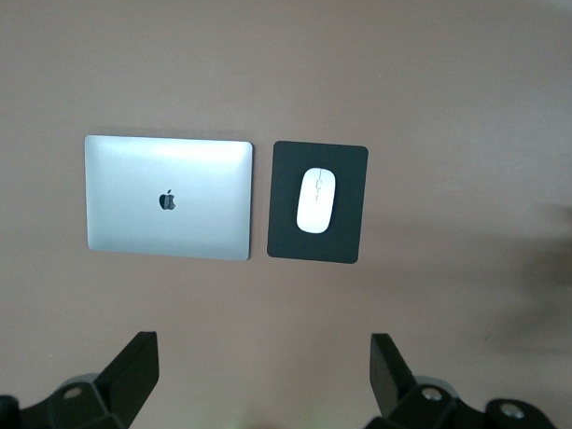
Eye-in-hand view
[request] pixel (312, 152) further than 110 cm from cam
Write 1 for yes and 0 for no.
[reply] 0
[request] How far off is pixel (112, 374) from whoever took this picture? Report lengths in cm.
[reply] 11.6 cm
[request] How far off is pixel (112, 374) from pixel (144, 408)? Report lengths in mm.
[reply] 733 mm
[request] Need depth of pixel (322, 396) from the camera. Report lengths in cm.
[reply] 69.6 cm
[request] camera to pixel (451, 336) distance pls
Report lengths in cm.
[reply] 66.3 cm
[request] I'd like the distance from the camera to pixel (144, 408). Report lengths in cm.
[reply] 72.4 cm
